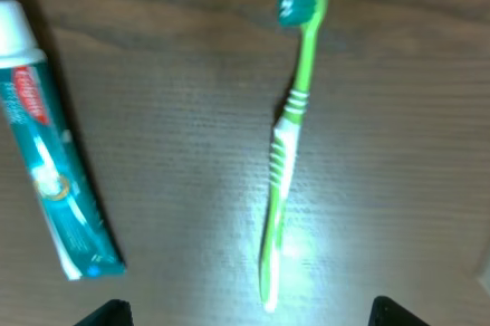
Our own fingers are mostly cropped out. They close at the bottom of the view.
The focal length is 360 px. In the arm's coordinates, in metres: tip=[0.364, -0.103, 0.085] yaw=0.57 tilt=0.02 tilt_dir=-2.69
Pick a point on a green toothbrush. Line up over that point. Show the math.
Green toothbrush: pixel (301, 15)
Where the gripper would land: (243, 172)
Offset right in the picture ≈ 0.022 m
Offset up in the picture ≈ 0.071 m
Picture right, in the arm's axes = (cos(yaw), sin(yaw)) = (cos(0.57), sin(0.57)) = (0.842, 0.540)
Picture up, in the arm's axes = (-sin(yaw), cos(yaw)) = (-0.540, 0.842)
Move = offset right × picture right + offset up × picture up = 0.022 × (0.842, 0.540) + 0.071 × (-0.540, 0.842) = (-0.020, 0.072) m
Target = tip + move = (0.364, -0.103) + (-0.020, 0.072) = (0.344, -0.031) m
Length of the move = √((-0.020)² + 0.072²) = 0.075 m
Lined up to begin with (within 0.02 m)? 0.075 ≥ 0.02, so no
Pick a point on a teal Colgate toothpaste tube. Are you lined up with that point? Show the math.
Teal Colgate toothpaste tube: pixel (13, 60)
Where the gripper would land: (243, 172)
Offset right in the picture ≈ -0.090 m
Offset up in the picture ≈ 0.054 m
Picture right, in the arm's axes = (cos(yaw), sin(yaw)) = (cos(0.57), sin(0.57)) = (0.842, 0.540)
Picture up, in the arm's axes = (-sin(yaw), cos(yaw)) = (-0.540, 0.842)
Move = offset right × picture right + offset up × picture up = -0.090 × (0.842, 0.540) + 0.054 × (-0.540, 0.842) = (-0.105, -0.003) m
Target = tip + move = (0.364, -0.103) + (-0.105, -0.003) = (0.259, -0.106) m
Length of the move = √((-0.105)² + (-0.003)²) = 0.105 m
Lined up (within 0.02 m)? 0.105 ≥ 0.02, so no
